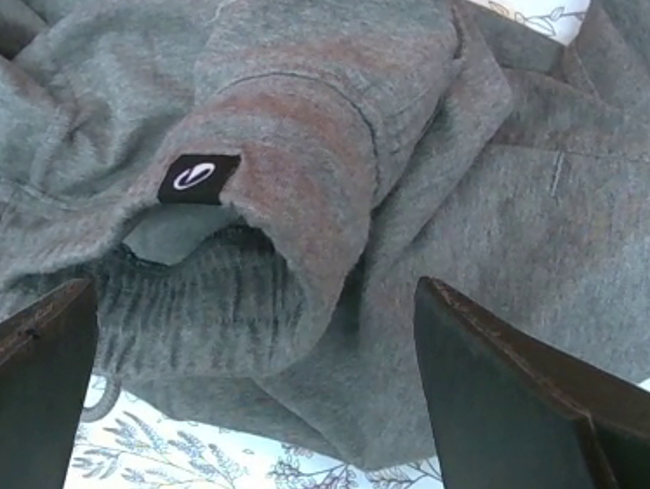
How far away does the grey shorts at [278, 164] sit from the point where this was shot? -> 6.1 inches
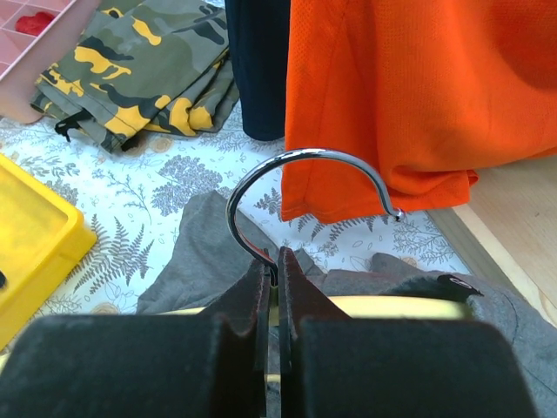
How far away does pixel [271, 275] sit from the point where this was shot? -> 4.4 inches
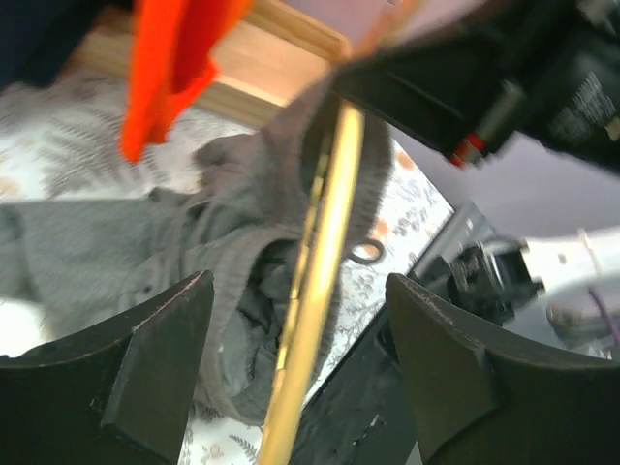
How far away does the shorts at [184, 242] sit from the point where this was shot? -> 12.2 inches
